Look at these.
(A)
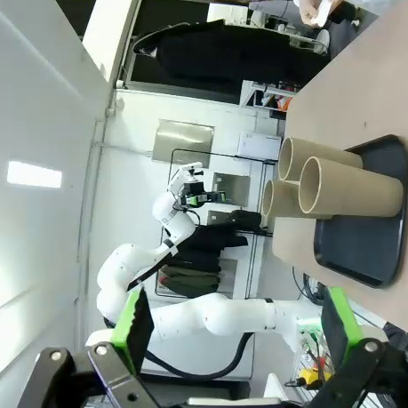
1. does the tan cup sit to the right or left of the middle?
right
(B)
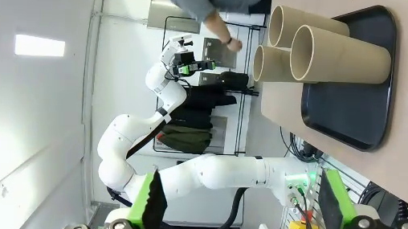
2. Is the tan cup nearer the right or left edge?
right
